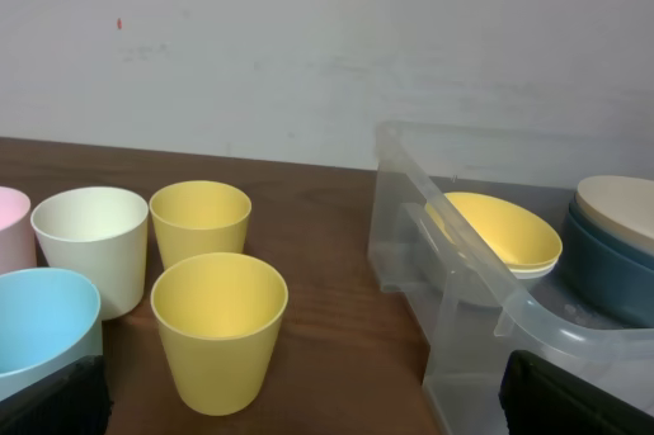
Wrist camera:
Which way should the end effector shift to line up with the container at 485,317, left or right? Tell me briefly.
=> Right, I think.
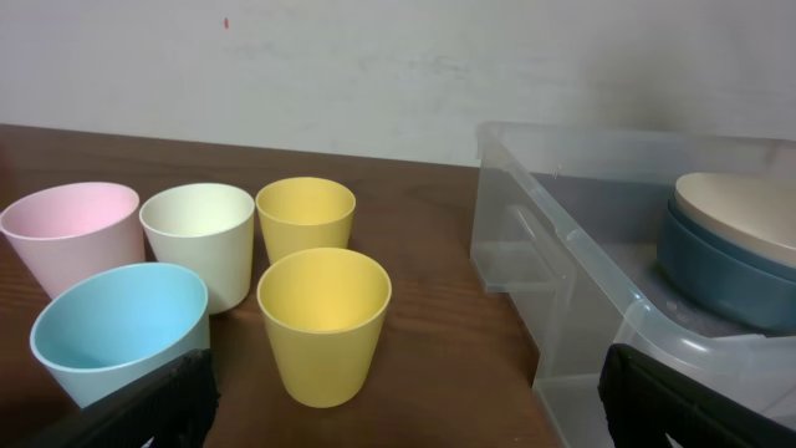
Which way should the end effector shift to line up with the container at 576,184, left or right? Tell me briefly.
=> Right, I think.
